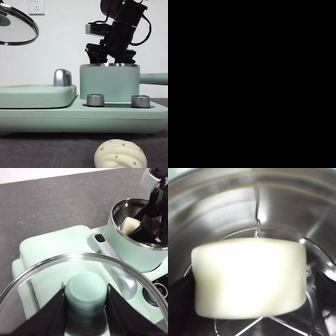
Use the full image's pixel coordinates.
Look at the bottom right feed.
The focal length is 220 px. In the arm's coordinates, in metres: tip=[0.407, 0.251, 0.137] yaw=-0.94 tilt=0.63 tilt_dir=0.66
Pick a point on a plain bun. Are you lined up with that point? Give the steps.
Plain bun: at (249, 275)
Going straight down, the gripper lands at: (257, 279)
Gap right in the picture: about -0.003 m
Gap up in the picture: about 0.001 m
Picture right, in the arm's axes = (cos(yaw), sin(yaw)) = (cos(-0.94), sin(-0.94)) = (0.590, -0.808)
Picture up, in the arm's axes = (-sin(yaw), cos(yaw)) = (0.808, 0.590)
Move = gap right * picture right + gap up * picture up = -0.003 * (0.590, -0.808) + 0.001 * (0.808, 0.590) = (-0.001, 0.003) m
Target = tip + move = (0.407, 0.251) + (-0.001, 0.003) = (0.406, 0.254) m
Length of the move = sqrt((-0.001)^2 + 0.003^2) = 0.003 m
Lined up (within 0.02 m)? 0.003 < 0.02, so yes
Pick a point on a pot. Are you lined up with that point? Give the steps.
Pot: at (291, 191)
Going straight down, the gripper lands at: (257, 279)
Gap right in the picture: about 0.016 m
Gap up in the picture: about 0.039 m
Picture right, in the arm's axes = (cos(yaw), sin(yaw)) = (cos(-0.94), sin(-0.94)) = (0.590, -0.808)
Picture up, in the arm's axes = (-sin(yaw), cos(yaw)) = (0.808, 0.590)
Move = gap right * picture right + gap up * picture up = 0.016 * (0.590, -0.808) + 0.039 * (0.808, 0.590) = (0.041, 0.010) m
Target = tip + move = (0.407, 0.251) + (0.041, 0.010) = (0.448, 0.261) m
Length of the move = sqrt(0.041^2 + 0.010^2) = 0.042 m
Lined up (within 0.02 m)? 0.042 >= 0.02, so no
